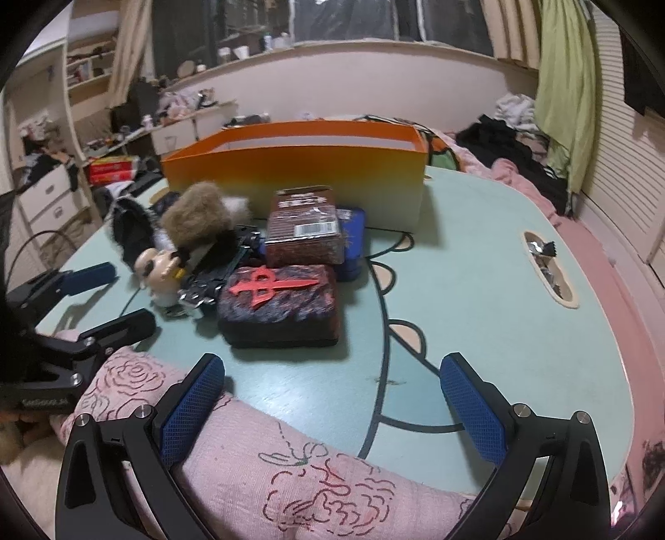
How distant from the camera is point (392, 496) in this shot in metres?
0.065

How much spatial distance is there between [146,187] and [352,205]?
5.374ft

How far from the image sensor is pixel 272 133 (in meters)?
0.278

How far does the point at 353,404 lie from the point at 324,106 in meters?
1.491

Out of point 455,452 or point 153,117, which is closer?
point 455,452

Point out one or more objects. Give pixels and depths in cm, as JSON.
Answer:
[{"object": "blue tin", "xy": [353, 241], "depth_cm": 15.5}, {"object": "brown card box", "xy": [306, 229], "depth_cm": 13.5}, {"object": "red cross", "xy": [263, 284], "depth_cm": 12.3}]

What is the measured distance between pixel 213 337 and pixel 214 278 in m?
0.034

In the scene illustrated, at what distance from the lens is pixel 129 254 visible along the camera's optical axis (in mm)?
154

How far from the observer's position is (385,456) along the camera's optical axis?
0.282ft

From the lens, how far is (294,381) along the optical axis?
0.114m

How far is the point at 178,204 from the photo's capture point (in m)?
0.134

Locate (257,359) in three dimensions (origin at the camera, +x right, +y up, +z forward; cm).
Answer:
(-3.9, -4.0, 12.3)

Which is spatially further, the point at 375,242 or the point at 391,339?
the point at 375,242

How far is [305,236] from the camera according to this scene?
0.132 m

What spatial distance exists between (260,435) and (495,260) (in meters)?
0.195

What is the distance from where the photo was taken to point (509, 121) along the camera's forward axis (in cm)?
86.4

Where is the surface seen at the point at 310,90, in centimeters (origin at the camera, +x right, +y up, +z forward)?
(-12.0, 106.1, 112.9)

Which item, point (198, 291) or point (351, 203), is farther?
point (351, 203)
